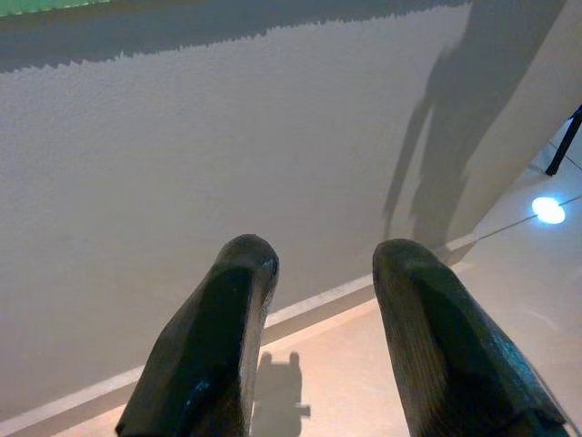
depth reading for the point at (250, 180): 0.333 m
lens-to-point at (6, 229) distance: 0.258 m
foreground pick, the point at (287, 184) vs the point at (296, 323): The point at (287, 184)
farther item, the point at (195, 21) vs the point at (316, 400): The point at (316, 400)
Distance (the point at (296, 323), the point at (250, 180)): 0.430 m
